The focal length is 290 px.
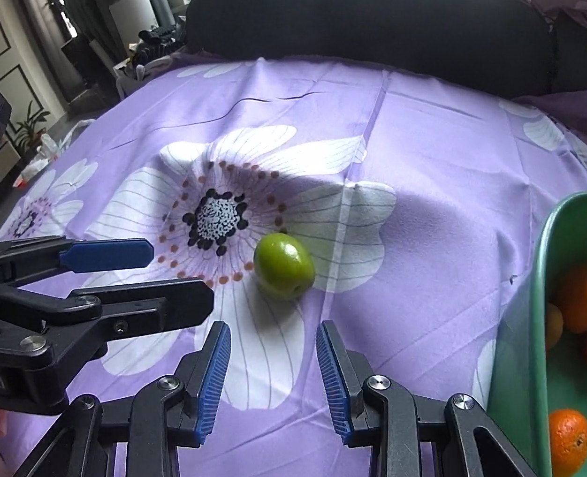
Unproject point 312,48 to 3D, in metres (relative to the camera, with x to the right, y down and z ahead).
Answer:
(0.038, -0.338, 0.433)

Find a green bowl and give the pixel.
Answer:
[536,308]

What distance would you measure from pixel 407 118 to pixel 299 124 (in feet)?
0.379

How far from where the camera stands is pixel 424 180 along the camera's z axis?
0.183 meters

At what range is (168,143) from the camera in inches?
10.45

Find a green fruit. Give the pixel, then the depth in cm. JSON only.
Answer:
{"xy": [283, 266], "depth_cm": 15.3}

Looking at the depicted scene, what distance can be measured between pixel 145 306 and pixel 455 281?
5.48 inches

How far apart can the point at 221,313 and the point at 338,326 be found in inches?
2.70

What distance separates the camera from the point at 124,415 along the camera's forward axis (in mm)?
57

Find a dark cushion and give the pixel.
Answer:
(371, 12)

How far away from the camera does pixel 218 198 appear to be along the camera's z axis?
7.90 inches

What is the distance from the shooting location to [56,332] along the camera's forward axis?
0.172ft

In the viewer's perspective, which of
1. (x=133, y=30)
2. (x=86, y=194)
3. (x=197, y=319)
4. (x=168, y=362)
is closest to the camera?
(x=197, y=319)

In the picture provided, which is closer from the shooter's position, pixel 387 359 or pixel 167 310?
pixel 167 310

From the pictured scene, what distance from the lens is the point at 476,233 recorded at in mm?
143

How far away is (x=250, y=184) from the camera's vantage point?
200 mm

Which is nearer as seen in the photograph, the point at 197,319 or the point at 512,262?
the point at 197,319

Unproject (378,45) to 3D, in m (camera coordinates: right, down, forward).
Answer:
(0.144, -0.317, 0.383)

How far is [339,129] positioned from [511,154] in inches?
7.09

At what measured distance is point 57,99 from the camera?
1.539 meters
